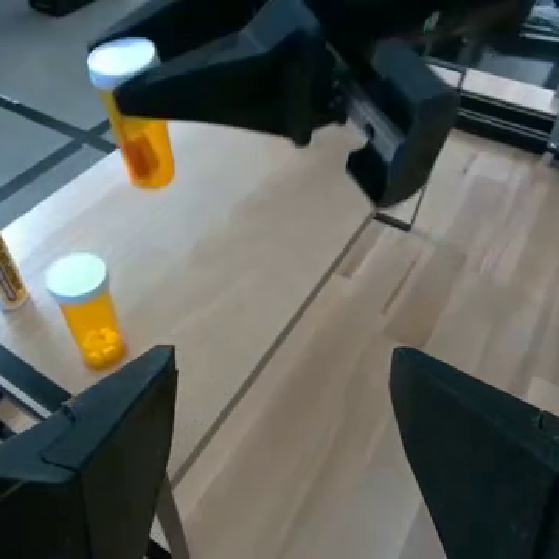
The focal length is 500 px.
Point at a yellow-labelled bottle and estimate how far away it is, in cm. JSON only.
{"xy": [78, 281], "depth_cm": 22.0}
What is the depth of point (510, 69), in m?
2.358
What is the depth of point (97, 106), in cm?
231.5
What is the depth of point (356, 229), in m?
0.334
